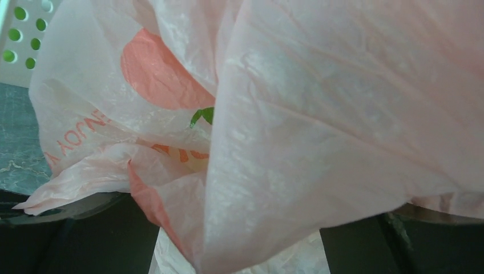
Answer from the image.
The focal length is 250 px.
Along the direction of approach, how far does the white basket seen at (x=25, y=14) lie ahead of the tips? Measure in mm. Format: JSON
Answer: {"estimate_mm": 92}
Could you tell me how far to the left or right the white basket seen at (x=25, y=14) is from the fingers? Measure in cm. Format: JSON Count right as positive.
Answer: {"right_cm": -14.8}
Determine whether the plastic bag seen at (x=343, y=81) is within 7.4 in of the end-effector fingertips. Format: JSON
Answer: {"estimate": true}
